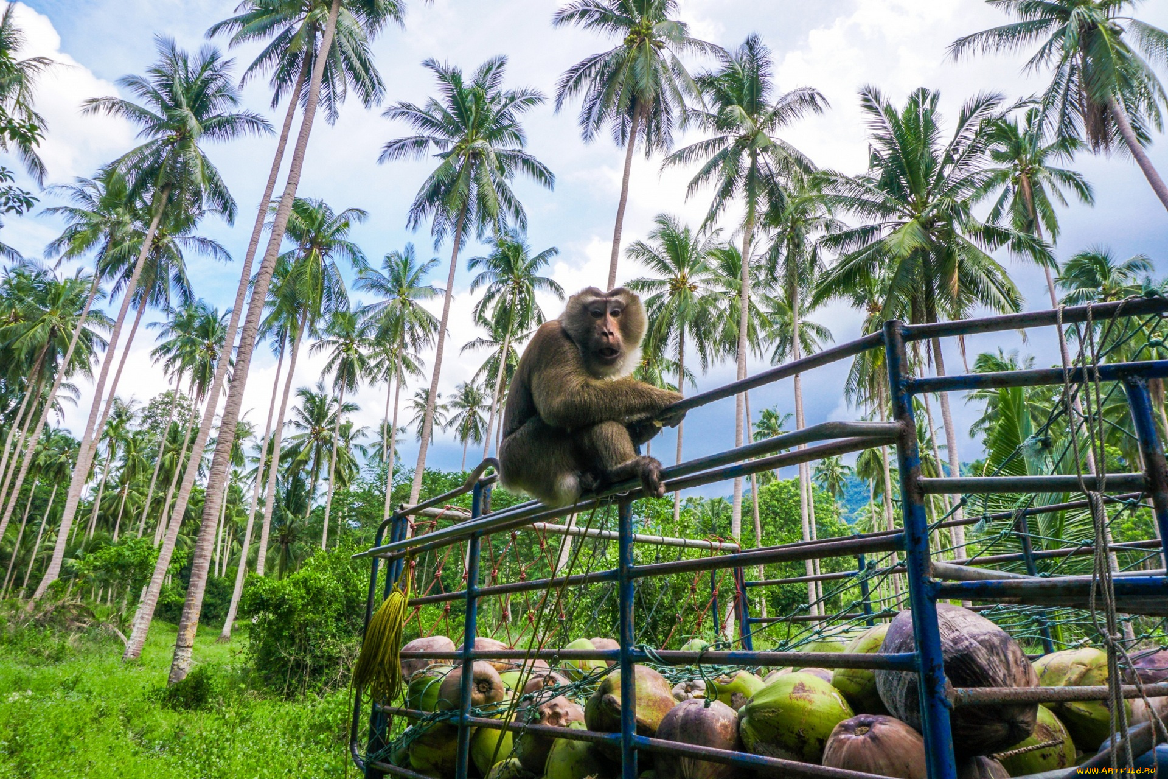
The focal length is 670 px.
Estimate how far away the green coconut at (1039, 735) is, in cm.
209.4
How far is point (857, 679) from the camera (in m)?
2.457
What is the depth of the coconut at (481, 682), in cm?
369.1
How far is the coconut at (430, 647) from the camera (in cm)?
441.8
